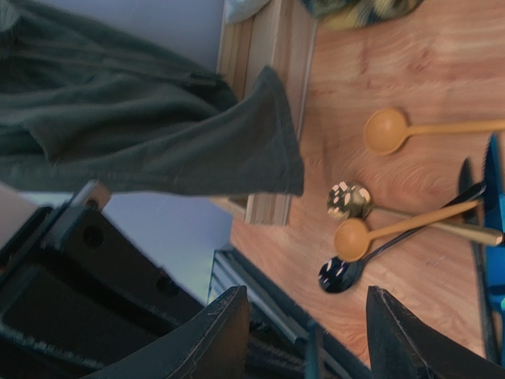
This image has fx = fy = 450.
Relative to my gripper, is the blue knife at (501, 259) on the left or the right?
right
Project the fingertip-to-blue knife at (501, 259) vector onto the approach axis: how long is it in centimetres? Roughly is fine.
10
